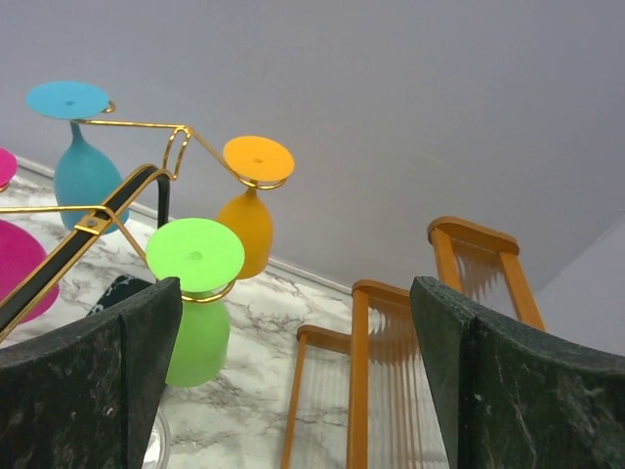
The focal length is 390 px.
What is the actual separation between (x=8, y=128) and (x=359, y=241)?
65.1cm

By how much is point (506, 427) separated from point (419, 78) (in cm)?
47.3

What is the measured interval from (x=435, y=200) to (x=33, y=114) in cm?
67.7

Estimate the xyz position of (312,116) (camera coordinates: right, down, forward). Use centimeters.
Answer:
(-0.2, -16.8, 54.0)

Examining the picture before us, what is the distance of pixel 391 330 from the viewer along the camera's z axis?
524mm

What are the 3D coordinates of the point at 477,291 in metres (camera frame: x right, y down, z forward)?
(0.171, 0.058, 0.403)

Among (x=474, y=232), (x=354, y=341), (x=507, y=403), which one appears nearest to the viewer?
(x=507, y=403)

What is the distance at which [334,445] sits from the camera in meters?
0.519

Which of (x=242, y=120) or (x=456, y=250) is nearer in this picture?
(x=456, y=250)

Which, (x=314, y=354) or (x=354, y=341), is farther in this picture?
(x=314, y=354)

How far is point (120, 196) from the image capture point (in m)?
0.338

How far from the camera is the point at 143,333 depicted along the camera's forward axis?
113 mm

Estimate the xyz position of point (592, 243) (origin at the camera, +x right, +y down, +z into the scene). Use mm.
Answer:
(420, 11, 574)

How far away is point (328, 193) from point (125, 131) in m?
0.349

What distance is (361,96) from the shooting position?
50.8 centimetres

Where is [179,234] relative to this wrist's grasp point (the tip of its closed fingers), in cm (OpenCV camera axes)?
(-10.3, -2.0, 16.4)

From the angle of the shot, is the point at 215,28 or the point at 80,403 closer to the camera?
the point at 80,403

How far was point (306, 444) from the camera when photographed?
0.510 meters

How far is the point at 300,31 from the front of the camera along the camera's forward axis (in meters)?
0.474

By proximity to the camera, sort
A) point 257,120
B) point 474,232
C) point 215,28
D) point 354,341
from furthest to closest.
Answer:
1. point 257,120
2. point 215,28
3. point 354,341
4. point 474,232

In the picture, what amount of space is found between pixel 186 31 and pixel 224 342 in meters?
0.403

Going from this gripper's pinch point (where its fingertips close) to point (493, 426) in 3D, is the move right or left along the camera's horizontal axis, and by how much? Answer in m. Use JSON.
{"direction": "right", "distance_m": 0.047}

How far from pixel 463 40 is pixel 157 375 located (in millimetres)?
474

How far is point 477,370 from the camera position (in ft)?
0.306

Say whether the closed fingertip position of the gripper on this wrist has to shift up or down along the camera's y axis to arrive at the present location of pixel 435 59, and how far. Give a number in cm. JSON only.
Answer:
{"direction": "up", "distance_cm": 23.1}

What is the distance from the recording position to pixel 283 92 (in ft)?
1.730

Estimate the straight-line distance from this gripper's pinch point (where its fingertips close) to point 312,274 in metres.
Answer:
0.578
